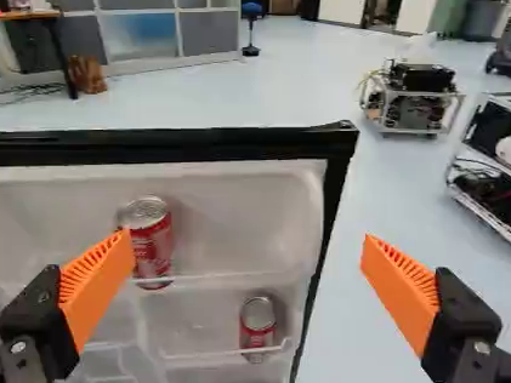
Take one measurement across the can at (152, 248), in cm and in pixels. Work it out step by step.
Physical size ~ 9.4 cm
Edge pixels: (139, 199), (161, 277)
Apparent size = sqrt((161 - 139)**2 + (277 - 199)**2) = 81 px
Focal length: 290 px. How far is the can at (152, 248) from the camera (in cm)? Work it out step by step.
Depth = focal length * physical size / apparent size = 290 * 9.4 / 81 = 33.7 cm
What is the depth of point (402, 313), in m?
0.136
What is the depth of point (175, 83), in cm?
320.3
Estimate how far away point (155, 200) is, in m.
0.328
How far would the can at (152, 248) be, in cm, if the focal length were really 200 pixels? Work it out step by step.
Depth = focal length * physical size / apparent size = 200 * 9.4 / 81 = 23.2 cm
